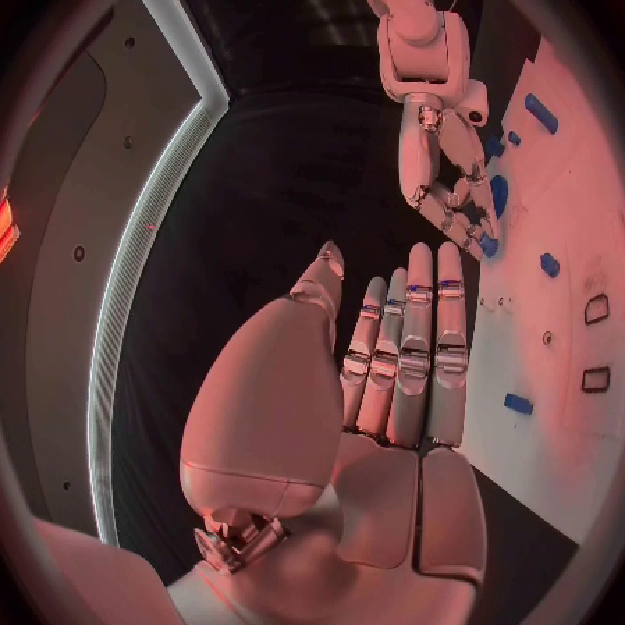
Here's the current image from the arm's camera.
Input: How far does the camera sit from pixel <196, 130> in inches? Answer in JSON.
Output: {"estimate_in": 36.3}
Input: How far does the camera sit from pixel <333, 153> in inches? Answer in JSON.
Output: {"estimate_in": 26.9}
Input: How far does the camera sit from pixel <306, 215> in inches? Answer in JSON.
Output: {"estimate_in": 26.2}
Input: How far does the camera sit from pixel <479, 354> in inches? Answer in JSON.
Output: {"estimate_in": 7.6}
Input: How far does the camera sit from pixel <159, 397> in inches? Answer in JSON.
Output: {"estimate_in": 28.7}
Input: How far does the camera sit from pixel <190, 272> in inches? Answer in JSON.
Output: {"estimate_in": 31.2}
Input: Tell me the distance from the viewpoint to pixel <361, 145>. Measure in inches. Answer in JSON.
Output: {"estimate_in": 26.3}
